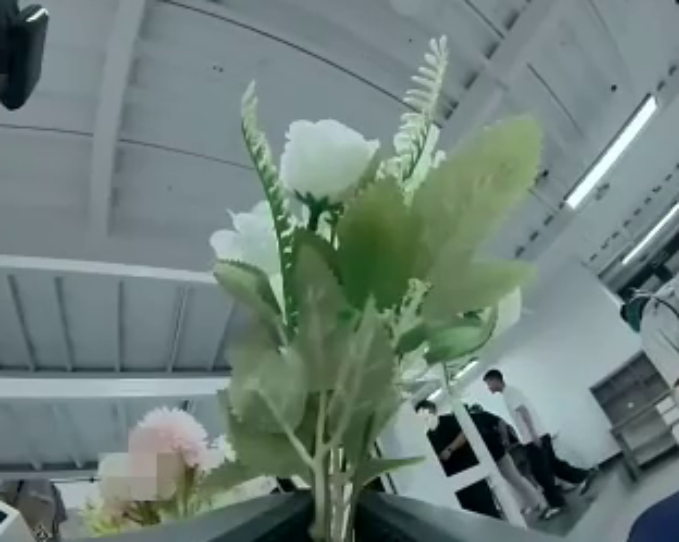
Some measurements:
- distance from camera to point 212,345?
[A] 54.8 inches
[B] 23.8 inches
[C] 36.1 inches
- A
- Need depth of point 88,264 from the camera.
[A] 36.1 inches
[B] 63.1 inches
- A
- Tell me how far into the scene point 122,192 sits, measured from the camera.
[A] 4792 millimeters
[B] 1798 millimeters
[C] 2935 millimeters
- B
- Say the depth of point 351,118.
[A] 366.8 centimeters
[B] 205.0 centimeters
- B
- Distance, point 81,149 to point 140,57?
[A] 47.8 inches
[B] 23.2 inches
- B
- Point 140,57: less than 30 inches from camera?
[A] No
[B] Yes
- A
